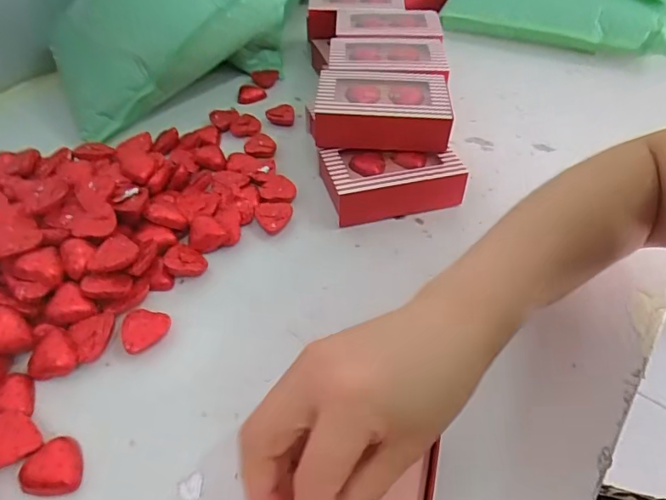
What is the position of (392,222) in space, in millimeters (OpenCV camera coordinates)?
(52, -24, 413)

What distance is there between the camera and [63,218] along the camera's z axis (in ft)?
1.205

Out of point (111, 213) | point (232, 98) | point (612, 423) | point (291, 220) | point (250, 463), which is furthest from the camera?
point (232, 98)

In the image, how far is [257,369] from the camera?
1.030 ft

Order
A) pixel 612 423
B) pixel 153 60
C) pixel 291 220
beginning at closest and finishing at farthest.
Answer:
pixel 612 423
pixel 291 220
pixel 153 60

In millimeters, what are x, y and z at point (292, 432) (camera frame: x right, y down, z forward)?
(-17, 76, 199)

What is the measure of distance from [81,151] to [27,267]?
0.501ft

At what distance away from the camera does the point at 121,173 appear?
41.6 centimetres

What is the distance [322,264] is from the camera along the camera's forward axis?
1.234ft

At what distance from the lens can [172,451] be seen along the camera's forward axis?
281 millimetres

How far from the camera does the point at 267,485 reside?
201 millimetres

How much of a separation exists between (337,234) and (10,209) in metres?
0.256

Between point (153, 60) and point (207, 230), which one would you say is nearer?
point (207, 230)

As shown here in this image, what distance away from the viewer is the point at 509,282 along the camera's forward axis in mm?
243

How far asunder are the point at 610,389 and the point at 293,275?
0.752ft

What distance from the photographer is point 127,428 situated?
0.949ft

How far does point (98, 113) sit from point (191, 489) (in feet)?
1.239

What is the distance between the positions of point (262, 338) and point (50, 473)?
0.460 feet

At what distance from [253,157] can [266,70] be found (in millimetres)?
181

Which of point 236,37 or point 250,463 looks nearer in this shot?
point 250,463

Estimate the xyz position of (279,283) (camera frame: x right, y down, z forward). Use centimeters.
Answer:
(-4.0, 2.6, 36.1)

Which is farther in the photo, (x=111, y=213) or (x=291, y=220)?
(x=291, y=220)

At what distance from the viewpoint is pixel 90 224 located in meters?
0.351
